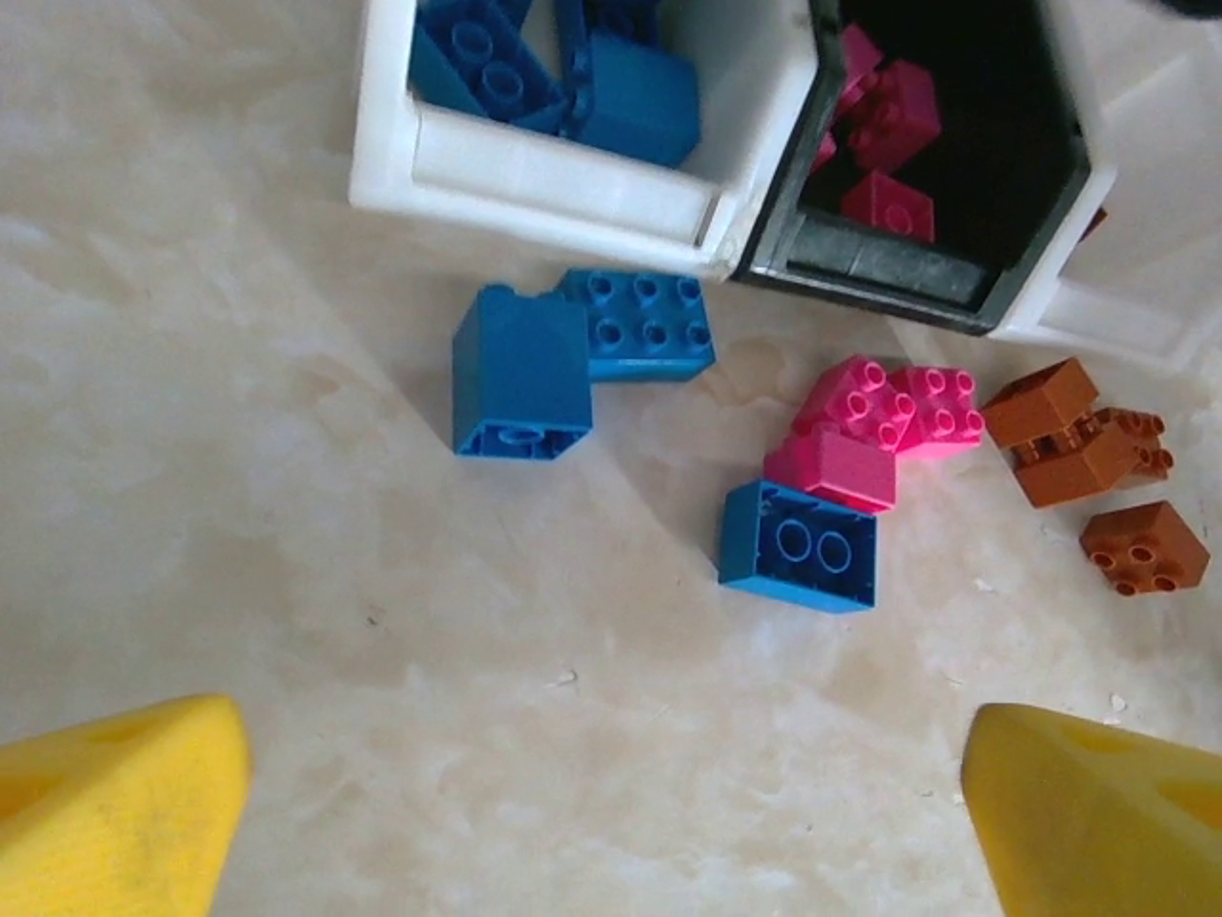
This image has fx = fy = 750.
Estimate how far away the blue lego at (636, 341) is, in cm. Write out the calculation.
Actual size ~ 3.4 cm
Opposite edges: (636, 274), (636, 381)
Size in the image = 381 - 274 = 107 px
Distance from the camera = focal length * actual size / size in the image = 750 * 3.4 / 107 = 23.8 cm
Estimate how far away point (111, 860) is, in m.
0.070
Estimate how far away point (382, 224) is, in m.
0.232
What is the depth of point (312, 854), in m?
0.179
